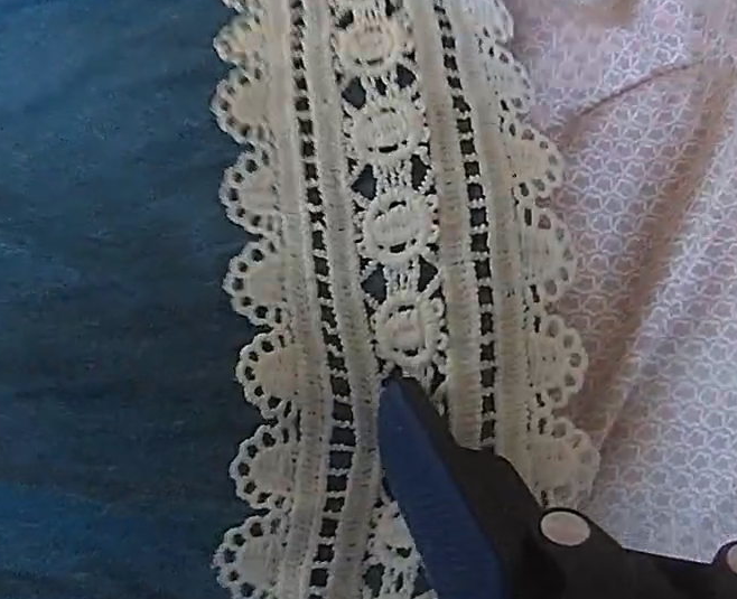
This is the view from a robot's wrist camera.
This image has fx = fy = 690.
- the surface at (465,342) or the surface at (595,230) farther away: the surface at (595,230)
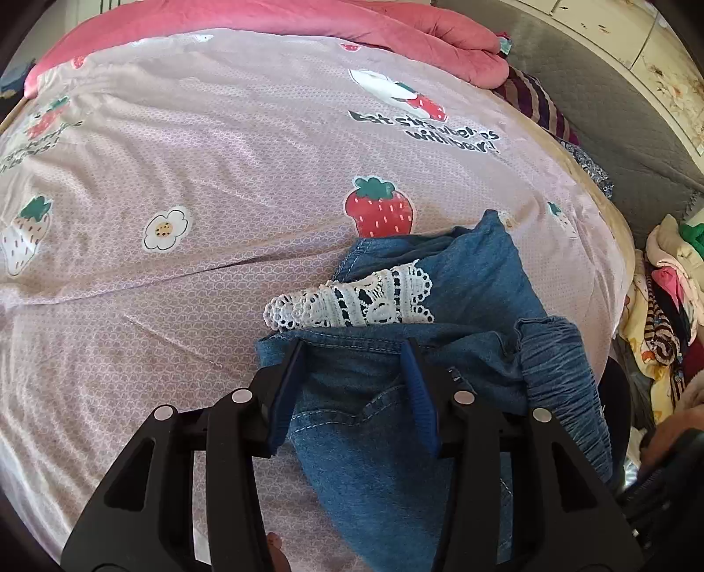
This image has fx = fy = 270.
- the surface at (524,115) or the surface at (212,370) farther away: the surface at (524,115)
